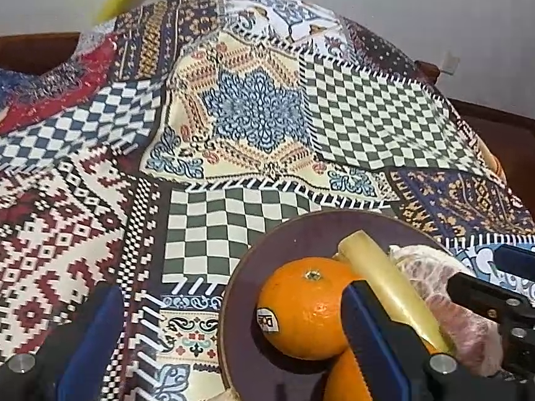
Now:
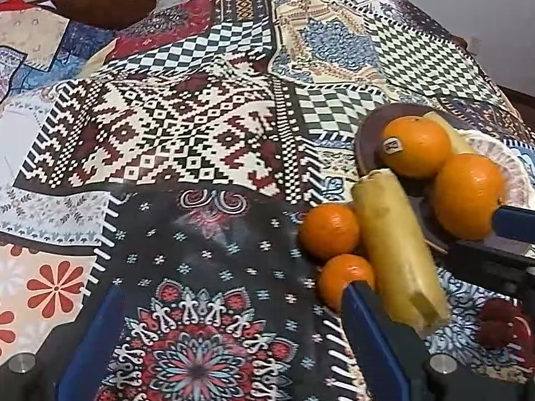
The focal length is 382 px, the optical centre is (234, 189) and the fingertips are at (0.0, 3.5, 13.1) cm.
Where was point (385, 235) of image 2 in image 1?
out of view
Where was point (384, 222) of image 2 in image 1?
out of view
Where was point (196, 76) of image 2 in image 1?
[24, 199]
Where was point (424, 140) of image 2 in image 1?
[317, 314]
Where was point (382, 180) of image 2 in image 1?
out of view
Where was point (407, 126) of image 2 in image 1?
[294, 289]
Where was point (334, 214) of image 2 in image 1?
out of view
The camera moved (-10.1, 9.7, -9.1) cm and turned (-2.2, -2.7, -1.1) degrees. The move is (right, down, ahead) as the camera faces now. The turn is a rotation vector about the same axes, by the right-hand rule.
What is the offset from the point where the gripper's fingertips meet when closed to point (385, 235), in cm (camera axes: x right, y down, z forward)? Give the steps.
Match in image 1: out of view, so can't triangulate
Depth ≈ 20.9 cm
Right of the camera ≈ 8.8 cm
Down from the camera ≈ 2.7 cm
From the fingertips = (right, down, depth) - fingertips = (8.8, 2.7, 20.9) - (0.0, 3.5, 13.1) = (8.8, -0.8, 7.8) cm
Between the fingers? no
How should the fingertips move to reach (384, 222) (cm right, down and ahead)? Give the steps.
Match in image 1: out of view, so can't triangulate
Depth ≈ 21.2 cm
Right of the camera ≈ 8.8 cm
Down from the camera ≈ 1.9 cm
From the fingertips = (right, down, depth) - fingertips = (8.8, 1.9, 21.2) - (0.0, 3.5, 13.1) = (8.8, -1.6, 8.1) cm
Between the fingers? no
